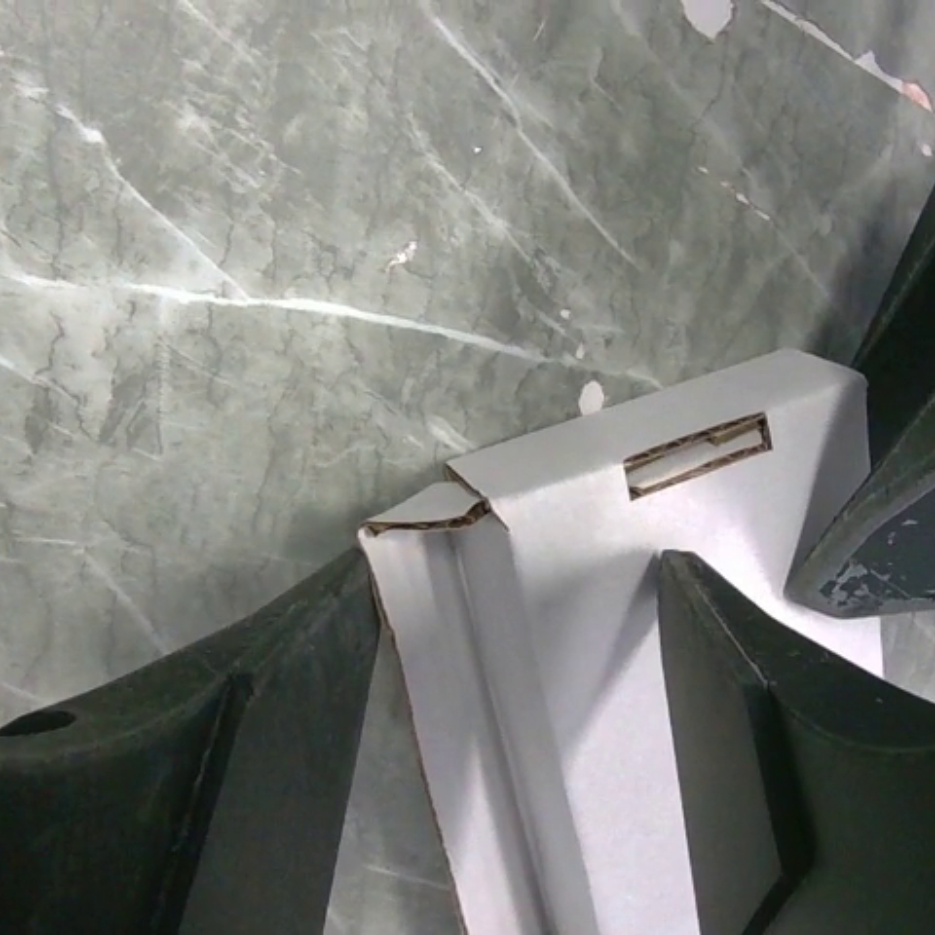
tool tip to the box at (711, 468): 3.9 cm
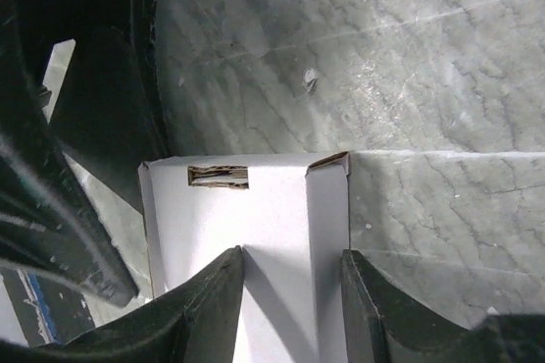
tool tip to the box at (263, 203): 2.4 cm
